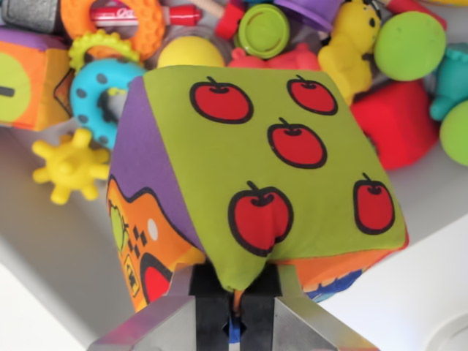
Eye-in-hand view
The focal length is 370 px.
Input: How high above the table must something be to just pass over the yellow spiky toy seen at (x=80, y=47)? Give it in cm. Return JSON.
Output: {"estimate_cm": 2.1}
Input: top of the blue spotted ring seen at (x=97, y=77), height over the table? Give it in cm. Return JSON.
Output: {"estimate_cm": 3.1}
